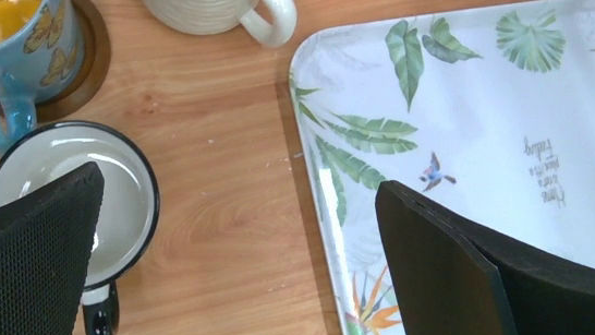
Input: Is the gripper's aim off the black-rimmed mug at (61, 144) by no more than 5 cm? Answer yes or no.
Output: No
